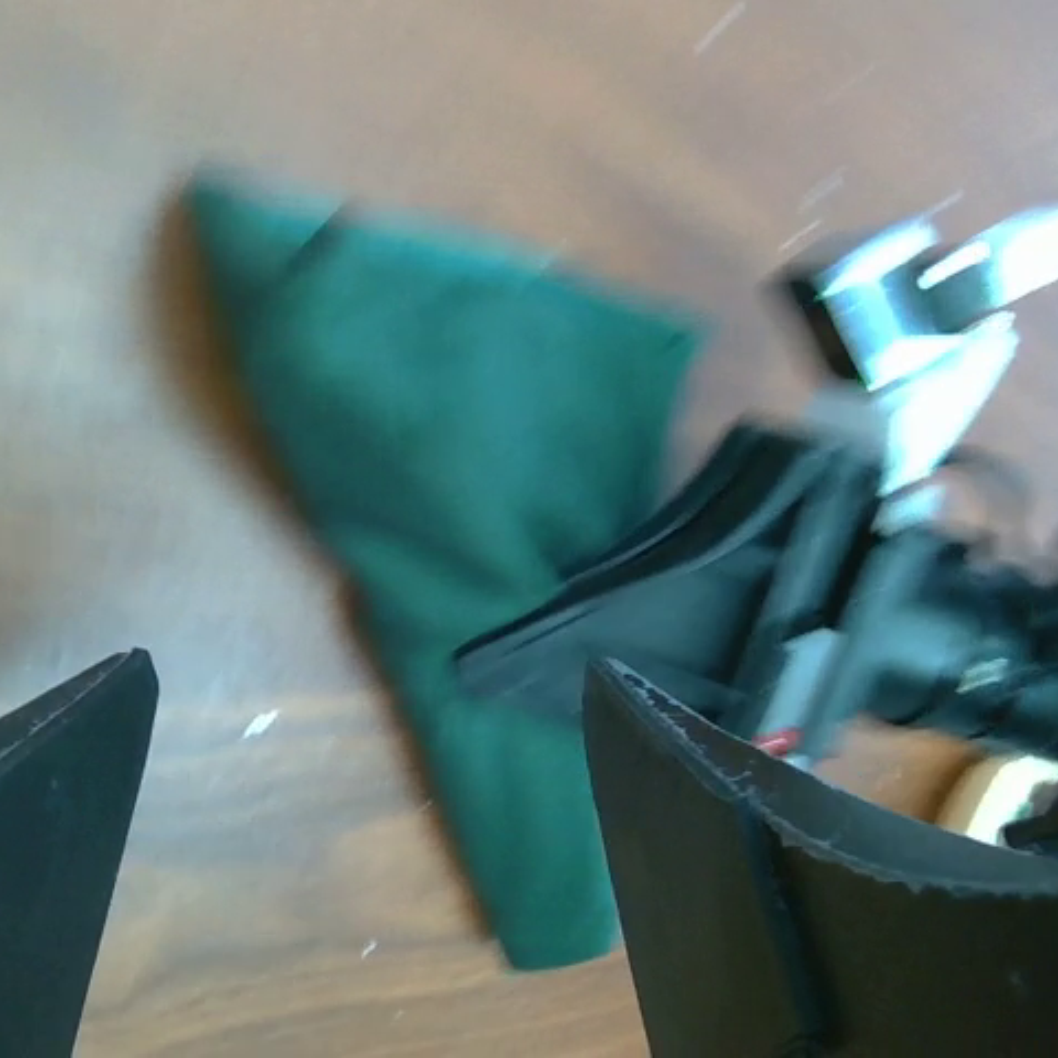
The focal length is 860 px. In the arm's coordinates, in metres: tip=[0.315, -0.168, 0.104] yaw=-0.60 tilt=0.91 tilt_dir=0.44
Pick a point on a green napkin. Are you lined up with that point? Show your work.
Green napkin: at (466, 402)
Going straight down, the gripper lands at: (189, 601)
Offset right in the picture ≈ 0.080 m
Offset up in the picture ≈ 0.053 m
Picture right, in the arm's axes = (cos(yaw), sin(yaw)) = (cos(-0.60), sin(-0.60)) = (0.825, -0.565)
Picture up, in the arm's axes = (-sin(yaw), cos(yaw)) = (0.565, 0.825)
Move = offset right × picture right + offset up × picture up = 0.080 × (0.825, -0.565) + 0.053 × (0.565, 0.825) = (0.096, -0.001) m
Target = tip + move = (0.315, -0.168) + (0.096, -0.001) = (0.411, -0.169) m
Length of the move = √(0.096² + (-0.001)²) = 0.096 m
Lined up (within 0.02 m)? 0.096 ≥ 0.02, so no
